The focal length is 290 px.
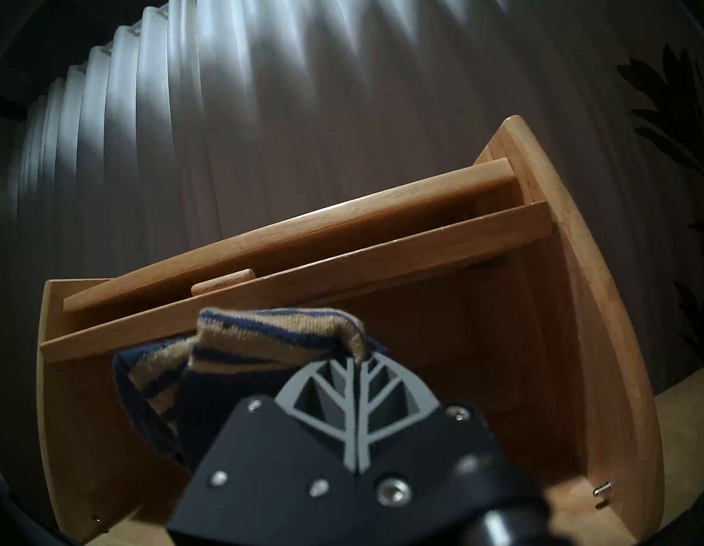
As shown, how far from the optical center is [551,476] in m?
0.15

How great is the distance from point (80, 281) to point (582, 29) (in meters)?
1.67

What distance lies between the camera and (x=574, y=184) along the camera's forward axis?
85.8 centimetres

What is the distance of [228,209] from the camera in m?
1.07

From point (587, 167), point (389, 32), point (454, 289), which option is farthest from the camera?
point (389, 32)

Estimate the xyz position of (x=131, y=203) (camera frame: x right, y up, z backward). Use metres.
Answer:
(-0.951, 0.297, -1.129)

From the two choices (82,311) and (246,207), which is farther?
(246,207)

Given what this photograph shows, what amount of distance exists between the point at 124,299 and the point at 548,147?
1162 millimetres

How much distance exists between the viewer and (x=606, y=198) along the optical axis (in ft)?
2.75

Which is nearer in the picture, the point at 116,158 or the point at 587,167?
the point at 587,167

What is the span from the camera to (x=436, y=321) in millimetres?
445

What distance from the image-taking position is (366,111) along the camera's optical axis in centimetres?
101.1

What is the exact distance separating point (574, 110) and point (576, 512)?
1.21 meters

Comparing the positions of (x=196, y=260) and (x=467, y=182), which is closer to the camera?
(x=467, y=182)

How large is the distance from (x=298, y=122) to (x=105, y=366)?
41.20 inches

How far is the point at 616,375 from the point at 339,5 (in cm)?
153.2

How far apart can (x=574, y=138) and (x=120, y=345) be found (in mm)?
1254

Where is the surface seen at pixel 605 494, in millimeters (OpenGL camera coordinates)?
(140, -124, -116)

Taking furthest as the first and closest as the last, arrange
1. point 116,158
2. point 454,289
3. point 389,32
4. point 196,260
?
point 116,158 > point 389,32 > point 454,289 > point 196,260

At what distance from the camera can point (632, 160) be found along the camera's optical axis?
82.0 centimetres

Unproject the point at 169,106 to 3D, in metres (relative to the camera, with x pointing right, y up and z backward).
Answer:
(-0.792, 0.715, -1.107)

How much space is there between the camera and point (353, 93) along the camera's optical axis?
3.358 feet

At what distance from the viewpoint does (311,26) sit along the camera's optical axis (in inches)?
41.50
